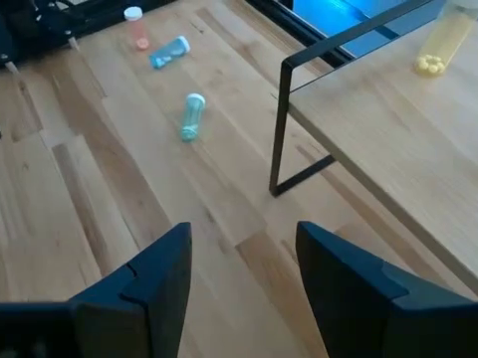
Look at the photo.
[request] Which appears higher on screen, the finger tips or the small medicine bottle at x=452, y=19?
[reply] The small medicine bottle at x=452, y=19.
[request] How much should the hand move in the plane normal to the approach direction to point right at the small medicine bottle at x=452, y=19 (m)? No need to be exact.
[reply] 0.15 m right, 0.08 m up.
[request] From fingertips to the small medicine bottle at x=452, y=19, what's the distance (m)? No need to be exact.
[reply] 0.22 m.
